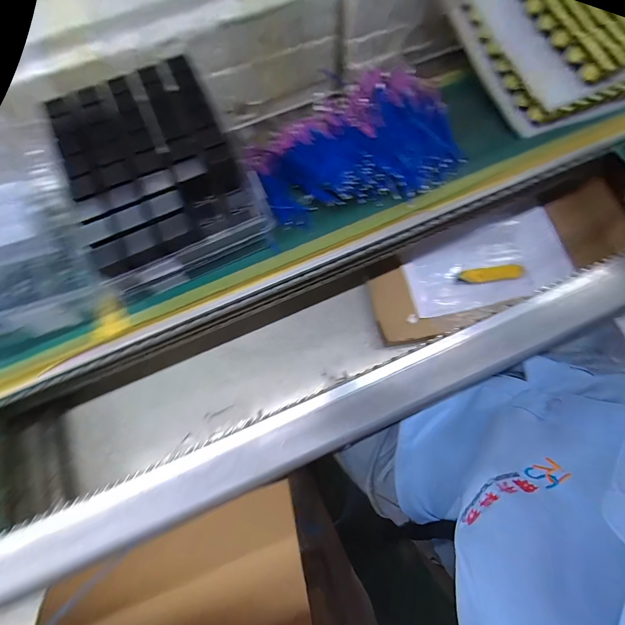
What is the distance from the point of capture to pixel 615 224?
45.4 cm

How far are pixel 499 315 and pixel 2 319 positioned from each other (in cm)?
46.0

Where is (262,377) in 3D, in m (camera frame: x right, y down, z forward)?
(-0.066, 0.086, 0.402)

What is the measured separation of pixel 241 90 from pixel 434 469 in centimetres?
59.1

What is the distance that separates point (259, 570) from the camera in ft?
0.942

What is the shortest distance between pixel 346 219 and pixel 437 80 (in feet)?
0.881

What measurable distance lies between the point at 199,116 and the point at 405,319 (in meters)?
0.342

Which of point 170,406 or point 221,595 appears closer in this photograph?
point 221,595

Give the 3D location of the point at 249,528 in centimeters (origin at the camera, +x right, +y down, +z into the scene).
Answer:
(-6.3, 21.6, 30.4)

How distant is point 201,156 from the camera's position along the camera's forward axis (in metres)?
0.285

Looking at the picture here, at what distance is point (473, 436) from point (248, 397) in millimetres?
283

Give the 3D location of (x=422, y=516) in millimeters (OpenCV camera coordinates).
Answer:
(135, 251, 374)

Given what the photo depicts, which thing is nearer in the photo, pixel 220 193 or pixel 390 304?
pixel 220 193

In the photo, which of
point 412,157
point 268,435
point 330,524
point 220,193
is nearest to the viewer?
point 268,435

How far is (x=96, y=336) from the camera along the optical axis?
0.313 meters

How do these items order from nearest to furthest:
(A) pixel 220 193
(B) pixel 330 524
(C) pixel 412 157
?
(A) pixel 220 193 → (C) pixel 412 157 → (B) pixel 330 524

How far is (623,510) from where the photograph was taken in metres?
0.130

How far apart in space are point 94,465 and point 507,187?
1.929 feet

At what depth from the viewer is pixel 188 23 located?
382 mm

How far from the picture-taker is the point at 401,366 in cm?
28.9

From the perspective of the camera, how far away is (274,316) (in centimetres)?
42.6

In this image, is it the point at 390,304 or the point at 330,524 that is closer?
the point at 390,304

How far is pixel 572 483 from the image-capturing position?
0.190 metres
